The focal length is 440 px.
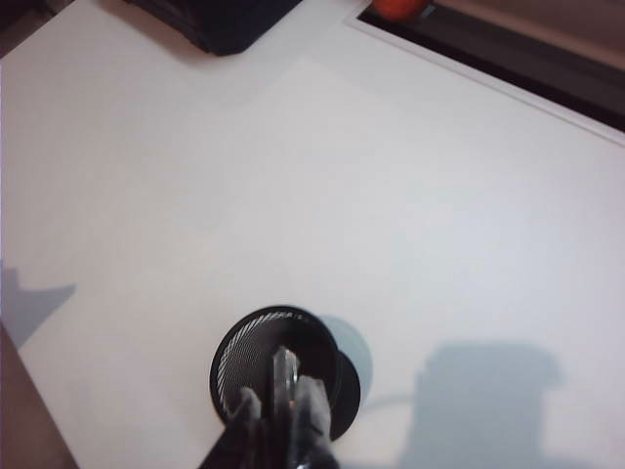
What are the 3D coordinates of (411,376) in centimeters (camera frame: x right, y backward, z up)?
(7.6, -36.4, -11.7)

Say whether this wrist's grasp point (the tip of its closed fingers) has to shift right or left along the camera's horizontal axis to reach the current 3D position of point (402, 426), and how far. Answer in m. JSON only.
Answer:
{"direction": "right", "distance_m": 0.075}

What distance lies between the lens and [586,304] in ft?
1.164

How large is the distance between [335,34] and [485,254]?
0.359 meters

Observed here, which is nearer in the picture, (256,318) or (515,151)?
(256,318)

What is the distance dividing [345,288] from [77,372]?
28.3cm

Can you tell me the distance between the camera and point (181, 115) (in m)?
0.590

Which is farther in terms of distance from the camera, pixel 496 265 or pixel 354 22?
pixel 354 22

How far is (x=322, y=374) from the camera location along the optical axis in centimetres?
29.8

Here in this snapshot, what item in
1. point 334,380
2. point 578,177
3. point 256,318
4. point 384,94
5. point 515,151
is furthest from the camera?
point 384,94

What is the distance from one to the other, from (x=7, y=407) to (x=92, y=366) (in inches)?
3.96

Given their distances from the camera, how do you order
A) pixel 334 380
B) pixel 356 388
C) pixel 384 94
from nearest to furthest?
pixel 334 380, pixel 356 388, pixel 384 94

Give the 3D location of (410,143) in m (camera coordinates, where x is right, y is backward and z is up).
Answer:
(0.098, -0.472, 0.096)

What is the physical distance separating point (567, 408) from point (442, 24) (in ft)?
1.436

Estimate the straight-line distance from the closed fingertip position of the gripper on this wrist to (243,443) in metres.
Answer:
0.014

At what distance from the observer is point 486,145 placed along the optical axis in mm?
446

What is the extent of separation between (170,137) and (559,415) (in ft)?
1.684

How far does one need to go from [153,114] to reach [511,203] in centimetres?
46.6

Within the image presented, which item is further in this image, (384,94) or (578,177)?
(384,94)

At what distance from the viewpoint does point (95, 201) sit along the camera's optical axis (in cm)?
55.6

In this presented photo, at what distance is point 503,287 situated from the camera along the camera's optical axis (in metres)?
0.377

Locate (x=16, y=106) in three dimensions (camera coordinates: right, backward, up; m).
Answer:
(-0.479, -0.706, 0.202)

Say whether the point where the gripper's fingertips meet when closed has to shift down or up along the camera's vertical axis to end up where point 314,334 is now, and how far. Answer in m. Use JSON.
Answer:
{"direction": "down", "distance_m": 0.033}

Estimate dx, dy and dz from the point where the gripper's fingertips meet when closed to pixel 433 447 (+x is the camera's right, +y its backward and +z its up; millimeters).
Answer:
(96, -241, -124)

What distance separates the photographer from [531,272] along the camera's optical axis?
0.377 meters

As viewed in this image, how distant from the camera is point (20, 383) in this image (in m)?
0.461

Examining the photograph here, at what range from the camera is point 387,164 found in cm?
46.7
